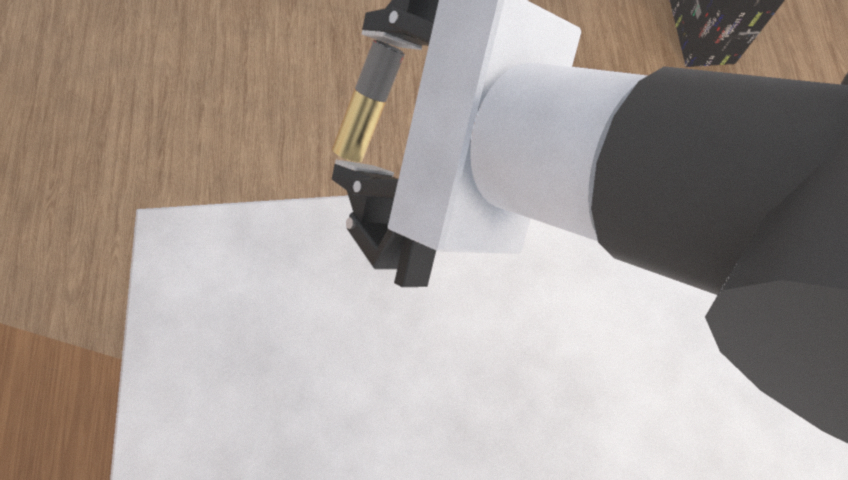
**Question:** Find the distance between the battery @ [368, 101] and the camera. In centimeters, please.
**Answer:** 25.3cm

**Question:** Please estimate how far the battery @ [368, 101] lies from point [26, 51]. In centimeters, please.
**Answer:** 143.8cm

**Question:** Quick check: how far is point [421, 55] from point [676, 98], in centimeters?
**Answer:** 124.7cm

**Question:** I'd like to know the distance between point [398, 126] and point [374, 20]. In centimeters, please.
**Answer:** 104.6cm

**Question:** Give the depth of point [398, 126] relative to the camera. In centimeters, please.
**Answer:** 127.7cm

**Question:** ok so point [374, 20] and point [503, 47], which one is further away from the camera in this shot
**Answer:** point [374, 20]

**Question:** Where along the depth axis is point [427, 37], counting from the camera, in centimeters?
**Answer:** 21.6cm

